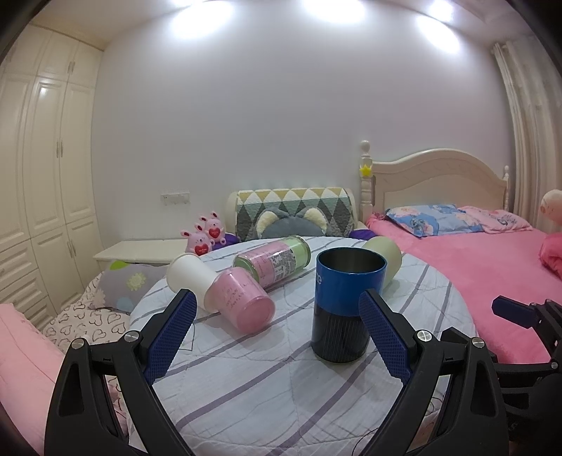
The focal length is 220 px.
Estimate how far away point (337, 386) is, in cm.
15.6
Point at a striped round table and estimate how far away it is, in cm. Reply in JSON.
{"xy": [267, 379], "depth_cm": 17.2}
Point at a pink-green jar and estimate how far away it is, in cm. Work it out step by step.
Position in the image: (278, 261)
Opposite edges: (266, 243), (280, 281)
Size in pixels = √((280 - 266)² + (281 - 243)²) = 40 px
Physical size ≈ 6.8 cm
Distance = focal length · physical size / size in pixels = 220 · 6.8 / 40 = 37.4 cm
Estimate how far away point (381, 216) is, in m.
1.296
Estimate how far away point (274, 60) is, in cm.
111.2
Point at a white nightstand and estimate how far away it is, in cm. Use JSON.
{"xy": [141, 251], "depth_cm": 127.7}
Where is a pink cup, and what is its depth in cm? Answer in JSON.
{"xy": [242, 302], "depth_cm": 23.0}
